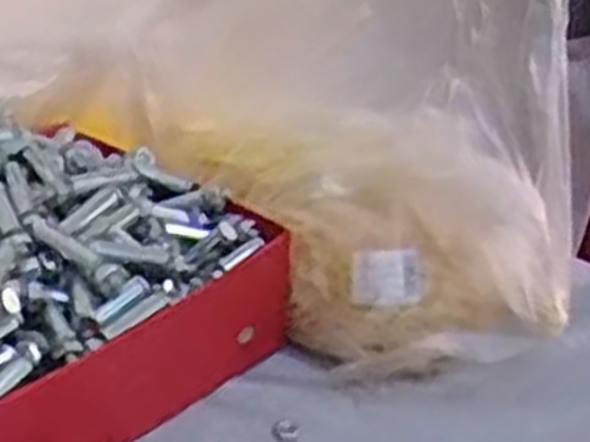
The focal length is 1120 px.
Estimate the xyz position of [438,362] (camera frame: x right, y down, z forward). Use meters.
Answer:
(0.079, 0.078, 0.621)

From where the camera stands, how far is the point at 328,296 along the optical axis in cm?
61.1

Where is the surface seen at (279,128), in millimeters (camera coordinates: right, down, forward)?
(-10, -55, 670)

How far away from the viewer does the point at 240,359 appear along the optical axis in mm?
612

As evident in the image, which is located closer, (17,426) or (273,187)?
(17,426)

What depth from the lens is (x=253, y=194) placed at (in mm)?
637

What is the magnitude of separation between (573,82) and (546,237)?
8.7 centimetres

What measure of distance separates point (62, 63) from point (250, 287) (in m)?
0.221

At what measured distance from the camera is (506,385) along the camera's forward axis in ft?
2.014

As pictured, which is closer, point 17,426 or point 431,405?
point 17,426

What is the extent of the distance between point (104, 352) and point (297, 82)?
9.78 inches

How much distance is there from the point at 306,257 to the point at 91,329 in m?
0.145

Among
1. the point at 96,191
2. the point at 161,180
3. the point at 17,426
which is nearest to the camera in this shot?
the point at 17,426

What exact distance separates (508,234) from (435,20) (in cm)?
13.4

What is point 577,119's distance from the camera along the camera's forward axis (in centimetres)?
63.6

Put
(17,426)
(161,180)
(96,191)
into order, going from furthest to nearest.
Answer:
1. (161,180)
2. (96,191)
3. (17,426)

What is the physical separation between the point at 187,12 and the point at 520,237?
245mm

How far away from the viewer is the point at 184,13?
2.267 feet

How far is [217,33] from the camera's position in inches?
27.37

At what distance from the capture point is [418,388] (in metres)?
0.618

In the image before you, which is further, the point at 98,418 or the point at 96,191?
the point at 96,191

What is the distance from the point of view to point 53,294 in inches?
21.19

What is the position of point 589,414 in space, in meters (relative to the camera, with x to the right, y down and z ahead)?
(0.158, 0.104, 0.609)
